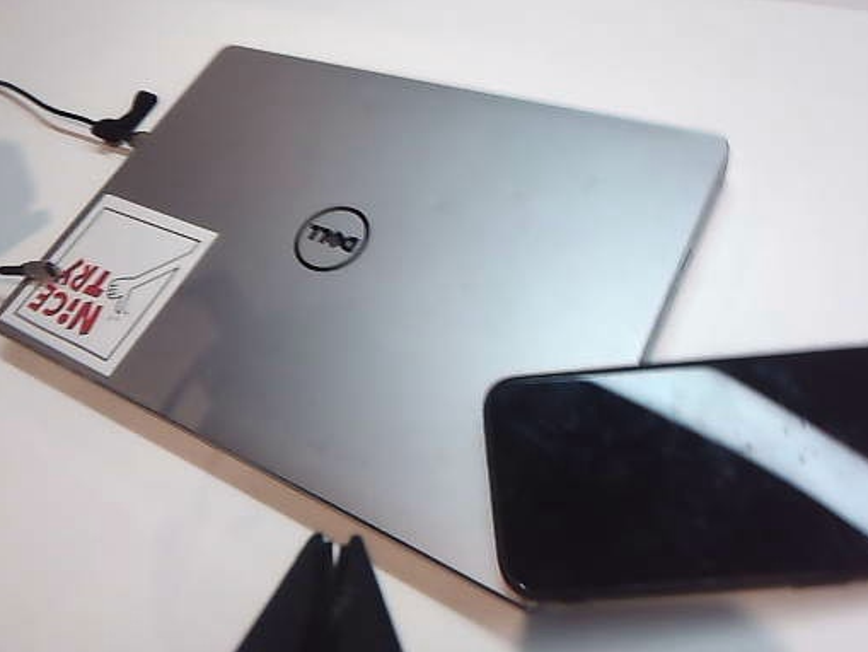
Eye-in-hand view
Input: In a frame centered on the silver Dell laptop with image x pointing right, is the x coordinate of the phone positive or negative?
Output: positive
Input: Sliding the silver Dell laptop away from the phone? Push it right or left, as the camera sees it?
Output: left
